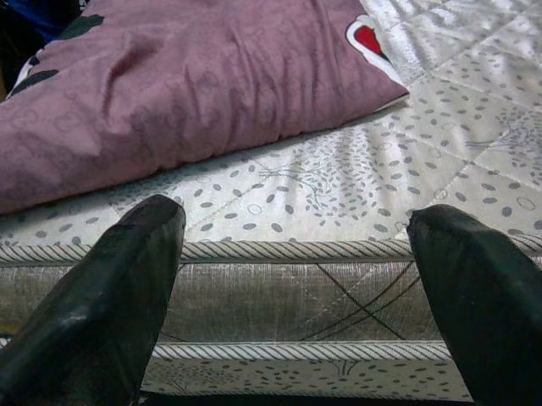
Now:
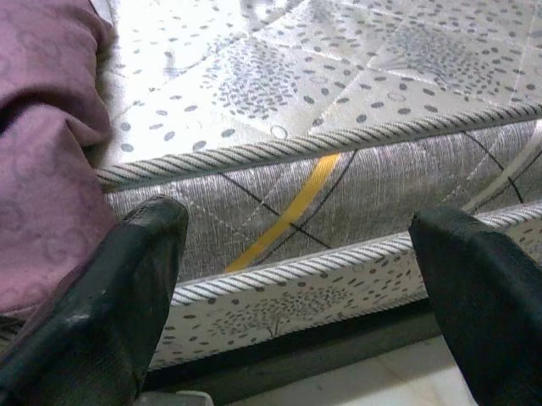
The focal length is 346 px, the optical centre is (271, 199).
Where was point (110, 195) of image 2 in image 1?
hidden
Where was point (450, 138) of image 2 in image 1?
out of view
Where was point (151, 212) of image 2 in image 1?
on the gripper
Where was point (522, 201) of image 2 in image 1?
out of view
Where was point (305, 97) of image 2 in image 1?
out of view
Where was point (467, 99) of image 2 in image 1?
out of view
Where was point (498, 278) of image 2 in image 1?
on the gripper
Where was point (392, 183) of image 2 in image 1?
out of view
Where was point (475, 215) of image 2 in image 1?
out of view
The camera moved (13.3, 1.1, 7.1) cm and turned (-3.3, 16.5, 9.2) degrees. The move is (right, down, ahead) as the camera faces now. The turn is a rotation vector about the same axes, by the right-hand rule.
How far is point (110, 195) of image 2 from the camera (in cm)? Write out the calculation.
In image 1: hidden, so can't triangulate
Estimated depth ≈ 15.7 cm
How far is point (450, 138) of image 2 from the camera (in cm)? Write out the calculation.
In image 1: out of view, so can't triangulate
Estimated depth ≈ 19.9 cm
